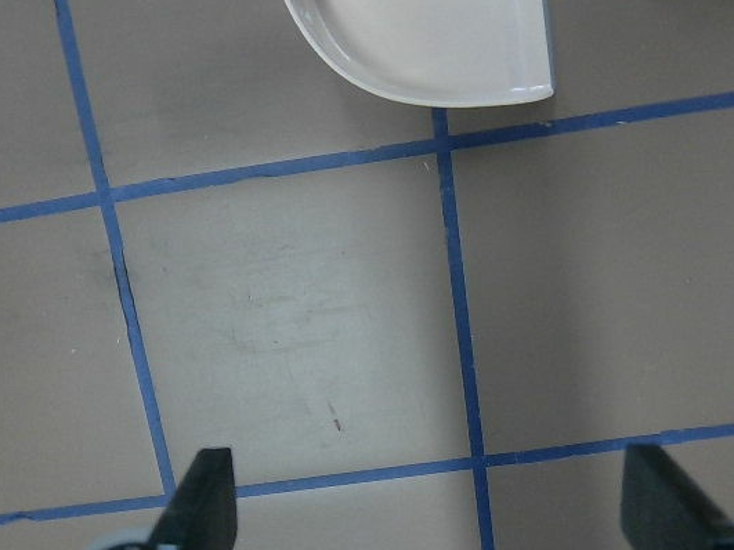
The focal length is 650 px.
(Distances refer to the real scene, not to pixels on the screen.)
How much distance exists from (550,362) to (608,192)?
5.02 inches

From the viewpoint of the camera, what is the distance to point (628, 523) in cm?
13.4

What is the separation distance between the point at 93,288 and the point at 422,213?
24.4cm

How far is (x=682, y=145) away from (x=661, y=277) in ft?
0.299

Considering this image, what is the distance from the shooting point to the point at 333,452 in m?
0.489

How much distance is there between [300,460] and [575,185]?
28.5 cm

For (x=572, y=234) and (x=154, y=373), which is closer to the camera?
(x=572, y=234)

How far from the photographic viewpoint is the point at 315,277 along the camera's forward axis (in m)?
0.464

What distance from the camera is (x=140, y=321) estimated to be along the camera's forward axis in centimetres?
47.6

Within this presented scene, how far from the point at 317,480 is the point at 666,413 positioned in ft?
0.877

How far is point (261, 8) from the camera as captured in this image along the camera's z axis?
0.434 m

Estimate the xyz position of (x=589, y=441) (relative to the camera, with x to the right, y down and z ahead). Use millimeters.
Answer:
(167, 125, 478)

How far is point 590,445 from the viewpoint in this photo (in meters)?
0.479

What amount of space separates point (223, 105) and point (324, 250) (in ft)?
0.394

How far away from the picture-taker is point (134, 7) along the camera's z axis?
0.437m

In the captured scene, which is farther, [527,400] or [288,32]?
[527,400]

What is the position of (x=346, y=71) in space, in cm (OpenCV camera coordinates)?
(-1.3, -13.1, 42.0)

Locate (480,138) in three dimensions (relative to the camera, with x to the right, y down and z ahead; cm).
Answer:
(7.7, -9.3, 44.2)

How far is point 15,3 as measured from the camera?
1.443 feet

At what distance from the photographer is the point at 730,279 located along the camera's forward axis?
1.481ft
